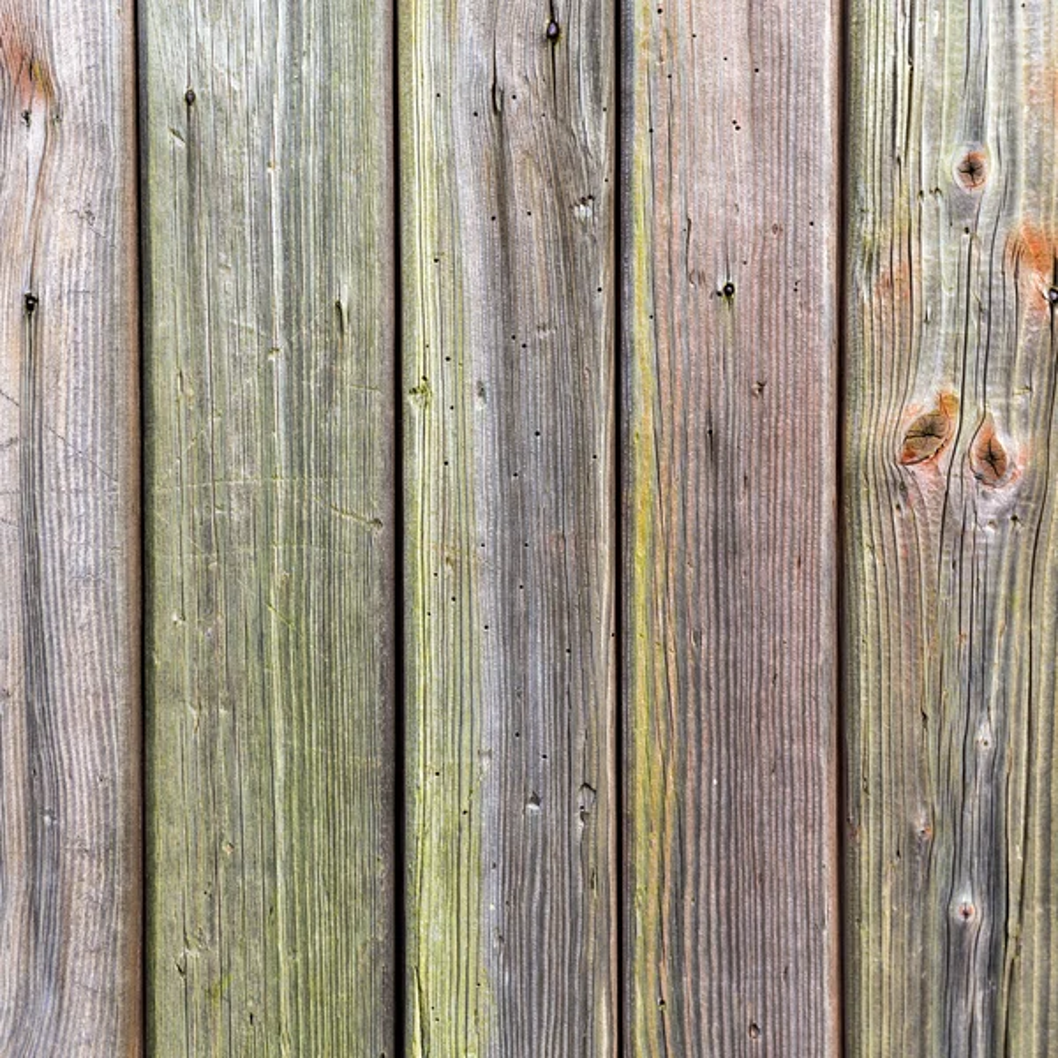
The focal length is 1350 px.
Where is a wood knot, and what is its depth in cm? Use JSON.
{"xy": [988, 455], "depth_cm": 68.5}
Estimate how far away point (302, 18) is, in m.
0.736
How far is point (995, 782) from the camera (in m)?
0.689
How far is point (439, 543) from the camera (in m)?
0.732
